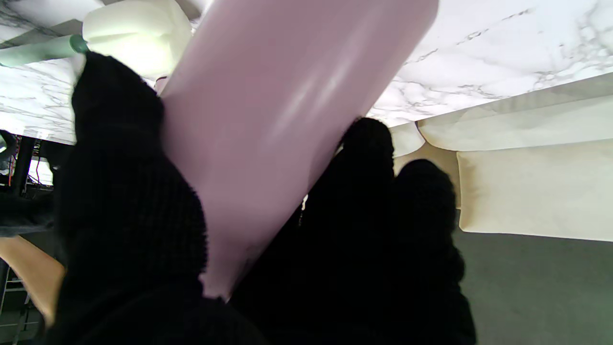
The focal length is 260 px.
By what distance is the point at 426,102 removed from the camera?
0.350 metres

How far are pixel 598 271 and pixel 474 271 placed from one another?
15.3 cm

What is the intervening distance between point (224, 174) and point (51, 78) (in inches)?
17.33

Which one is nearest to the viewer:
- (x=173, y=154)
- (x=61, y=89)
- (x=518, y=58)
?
(x=173, y=154)

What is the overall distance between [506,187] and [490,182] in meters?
0.025

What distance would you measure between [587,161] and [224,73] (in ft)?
1.695

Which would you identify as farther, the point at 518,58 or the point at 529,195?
the point at 529,195

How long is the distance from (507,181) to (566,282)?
0.544ft

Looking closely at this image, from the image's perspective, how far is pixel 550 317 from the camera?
382 millimetres

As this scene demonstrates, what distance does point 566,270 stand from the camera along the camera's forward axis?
377 mm

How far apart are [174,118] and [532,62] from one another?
0.330 meters

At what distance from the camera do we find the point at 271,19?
8.9cm

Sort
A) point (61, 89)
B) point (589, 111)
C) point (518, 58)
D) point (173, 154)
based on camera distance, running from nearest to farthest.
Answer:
point (173, 154) → point (518, 58) → point (589, 111) → point (61, 89)

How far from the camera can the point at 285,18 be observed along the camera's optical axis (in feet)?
0.291

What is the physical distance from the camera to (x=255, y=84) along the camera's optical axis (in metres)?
0.091

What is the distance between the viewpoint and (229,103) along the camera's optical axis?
0.092m

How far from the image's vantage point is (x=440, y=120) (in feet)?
1.641

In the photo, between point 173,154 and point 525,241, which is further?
point 525,241

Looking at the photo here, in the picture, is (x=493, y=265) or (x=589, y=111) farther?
(x=493, y=265)

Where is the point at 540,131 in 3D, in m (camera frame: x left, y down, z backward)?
(-0.370, -0.081, -0.398)

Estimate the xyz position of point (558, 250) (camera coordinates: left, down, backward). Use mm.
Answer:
(-387, 100, -387)

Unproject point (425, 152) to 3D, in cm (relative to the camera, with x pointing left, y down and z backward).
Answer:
(-25.4, -6.4, -53.3)

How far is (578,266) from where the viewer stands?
0.369m
